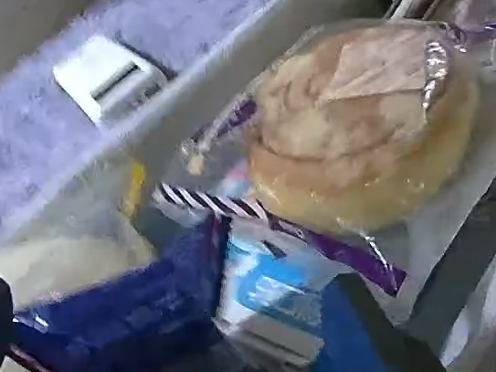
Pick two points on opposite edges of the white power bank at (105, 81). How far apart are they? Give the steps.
Physical size ≈ 7.1 cm
Edge pixels: (76, 104), (141, 53)
Size in the image = √((141 − 76)² + (104 − 53)²) = 83 px
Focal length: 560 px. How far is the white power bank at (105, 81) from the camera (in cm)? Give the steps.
Depth = focal length × physical size ÷ size in the image = 560 × 7.1 ÷ 83 = 47.9 cm
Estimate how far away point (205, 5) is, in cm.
52.0
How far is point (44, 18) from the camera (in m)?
0.757
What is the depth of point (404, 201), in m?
0.152
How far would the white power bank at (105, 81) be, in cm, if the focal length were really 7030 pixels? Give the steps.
Depth = focal length × physical size ÷ size in the image = 7030 × 7.1 ÷ 83 = 601.4 cm
